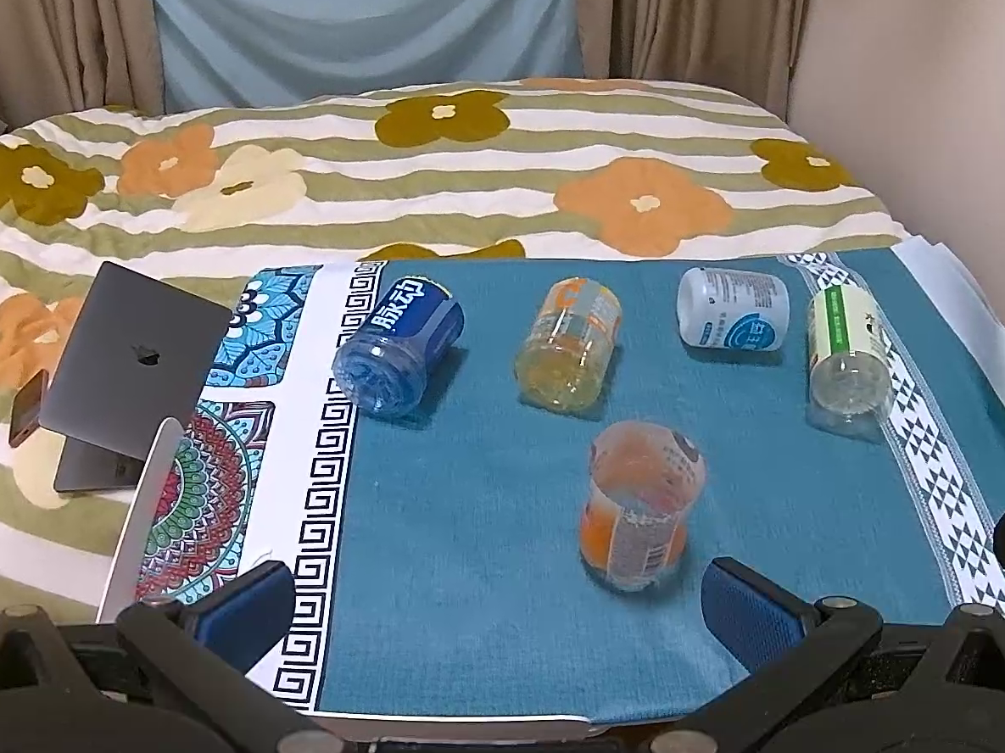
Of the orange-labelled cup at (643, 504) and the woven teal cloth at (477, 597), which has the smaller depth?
Of the orange-labelled cup at (643, 504) and the woven teal cloth at (477, 597), the shallower in depth is the orange-labelled cup.

